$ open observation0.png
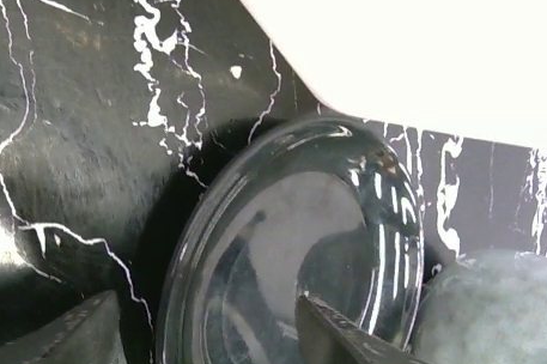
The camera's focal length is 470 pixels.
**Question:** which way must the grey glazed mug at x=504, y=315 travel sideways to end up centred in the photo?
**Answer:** left

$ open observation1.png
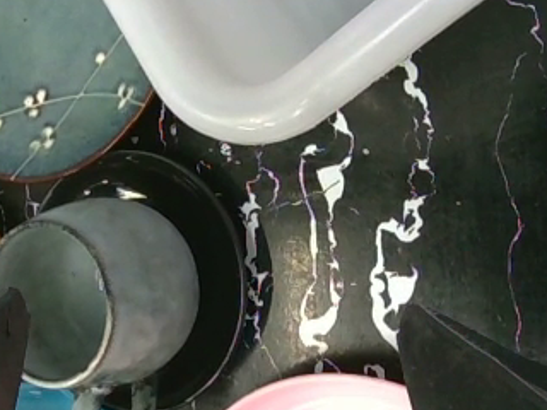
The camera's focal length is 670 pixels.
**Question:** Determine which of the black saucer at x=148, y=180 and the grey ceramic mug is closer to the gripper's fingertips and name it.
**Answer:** grey ceramic mug

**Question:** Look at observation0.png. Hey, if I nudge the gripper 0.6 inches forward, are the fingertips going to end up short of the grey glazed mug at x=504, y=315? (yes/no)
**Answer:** Yes.

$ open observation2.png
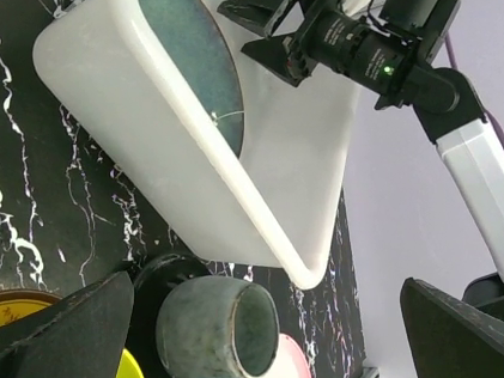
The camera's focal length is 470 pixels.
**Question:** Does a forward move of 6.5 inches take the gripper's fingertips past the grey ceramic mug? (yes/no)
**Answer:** Yes.

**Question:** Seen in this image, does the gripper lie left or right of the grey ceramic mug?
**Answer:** right

